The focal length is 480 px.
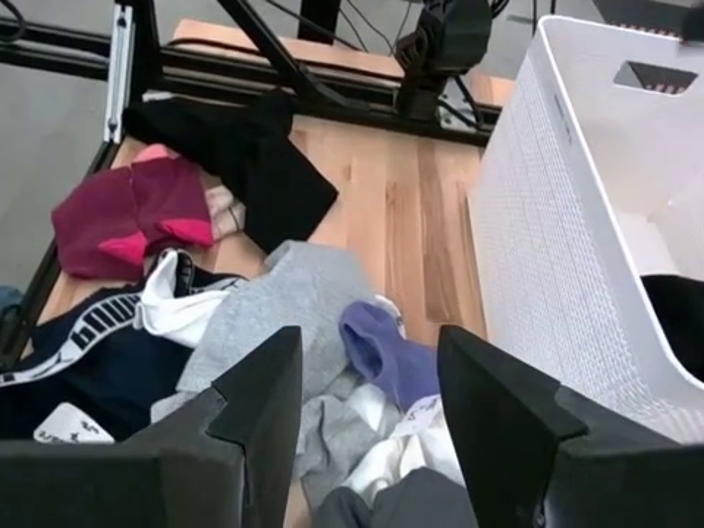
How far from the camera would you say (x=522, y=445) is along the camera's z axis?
6.8cm

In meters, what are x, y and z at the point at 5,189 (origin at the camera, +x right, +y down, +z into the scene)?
(-1.084, -0.231, 1.407)

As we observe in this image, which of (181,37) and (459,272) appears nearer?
(459,272)

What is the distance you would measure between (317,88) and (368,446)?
441mm

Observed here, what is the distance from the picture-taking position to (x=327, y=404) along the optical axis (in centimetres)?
36.4

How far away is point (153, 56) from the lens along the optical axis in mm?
579

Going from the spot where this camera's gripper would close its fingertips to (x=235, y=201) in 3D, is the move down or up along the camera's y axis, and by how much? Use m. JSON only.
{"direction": "up", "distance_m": 0.087}

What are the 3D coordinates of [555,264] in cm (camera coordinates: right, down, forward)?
(15.3, 0.1, 36.8)

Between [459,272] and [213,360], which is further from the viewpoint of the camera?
[459,272]

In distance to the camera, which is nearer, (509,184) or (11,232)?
(509,184)

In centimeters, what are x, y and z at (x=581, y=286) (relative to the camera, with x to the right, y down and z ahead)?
(15.4, 1.5, 32.9)

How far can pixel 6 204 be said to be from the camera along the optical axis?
1.378m

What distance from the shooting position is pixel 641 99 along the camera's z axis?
0.511 metres

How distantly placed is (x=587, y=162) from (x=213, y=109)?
397 mm

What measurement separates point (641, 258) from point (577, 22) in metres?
0.295

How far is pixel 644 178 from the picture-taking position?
58.6cm

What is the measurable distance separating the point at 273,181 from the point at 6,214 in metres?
1.283

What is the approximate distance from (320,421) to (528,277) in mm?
211

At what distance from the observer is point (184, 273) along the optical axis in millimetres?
427

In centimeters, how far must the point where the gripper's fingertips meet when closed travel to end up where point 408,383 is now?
30.7

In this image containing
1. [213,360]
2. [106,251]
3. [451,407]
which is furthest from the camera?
[106,251]

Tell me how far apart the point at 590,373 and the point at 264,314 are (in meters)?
0.222

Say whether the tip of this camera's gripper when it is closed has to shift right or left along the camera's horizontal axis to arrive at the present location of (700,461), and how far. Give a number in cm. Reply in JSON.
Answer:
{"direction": "right", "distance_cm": 2.4}

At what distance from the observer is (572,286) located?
34.2 centimetres

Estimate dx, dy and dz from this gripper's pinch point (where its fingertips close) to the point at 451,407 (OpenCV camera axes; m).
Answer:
(0.016, 0.009, -0.014)

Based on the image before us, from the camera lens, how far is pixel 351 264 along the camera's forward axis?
0.464m

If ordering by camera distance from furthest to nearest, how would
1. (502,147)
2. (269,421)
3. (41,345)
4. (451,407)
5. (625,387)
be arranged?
(502,147) > (41,345) > (625,387) > (451,407) > (269,421)
